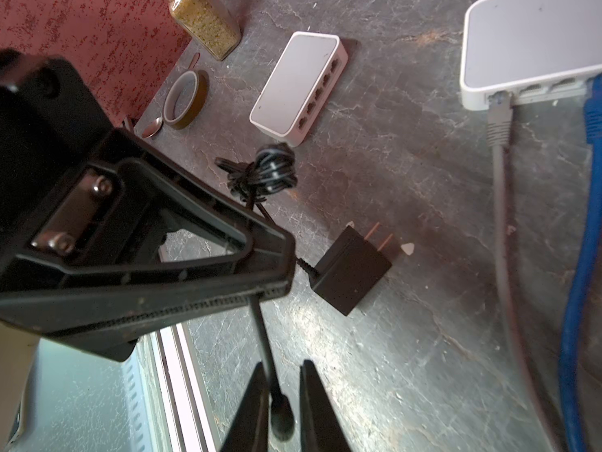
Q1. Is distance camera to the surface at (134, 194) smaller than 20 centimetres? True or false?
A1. True

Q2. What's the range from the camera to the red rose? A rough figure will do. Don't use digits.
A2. Not in this picture

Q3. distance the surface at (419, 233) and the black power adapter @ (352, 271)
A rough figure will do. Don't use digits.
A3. Six centimetres

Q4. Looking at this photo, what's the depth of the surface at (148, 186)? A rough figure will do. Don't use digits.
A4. Ten centimetres

